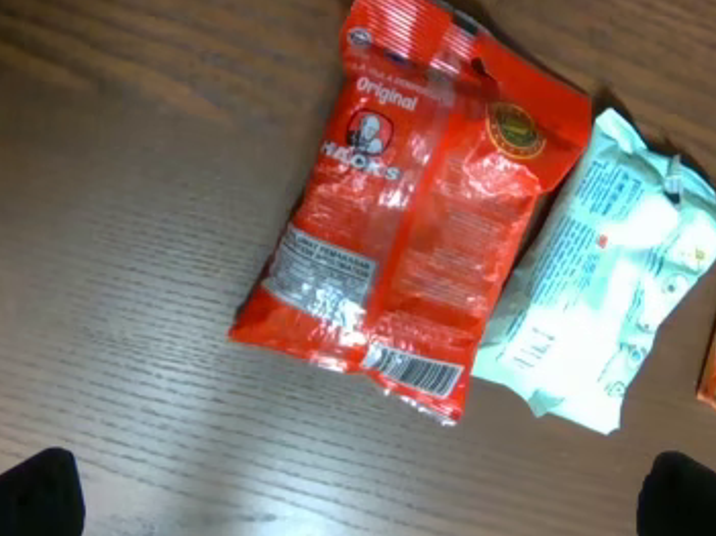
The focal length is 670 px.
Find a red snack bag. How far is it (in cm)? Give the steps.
Location: (457, 133)
Edge pixels: (354, 370), (486, 30)
Apparent size = sqrt((486 - 354)^2 + (370 - 30)^2) = 365 px
Physical size: about 15.1 cm
Distance = focal length * physical size / apparent size = 670 * 15.1 / 365 = 27.7 cm
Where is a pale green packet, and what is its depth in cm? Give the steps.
Location: (633, 239)
Edge pixels: (526, 397), (678, 161)
Apparent size = sqrt((678 - 526)^2 + (397 - 161)^2) = 281 px
Physical size: about 12.6 cm
Distance = focal length * physical size / apparent size = 670 * 12.6 / 281 = 30.0 cm
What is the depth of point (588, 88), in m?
0.29
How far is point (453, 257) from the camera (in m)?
0.27
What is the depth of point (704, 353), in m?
0.33
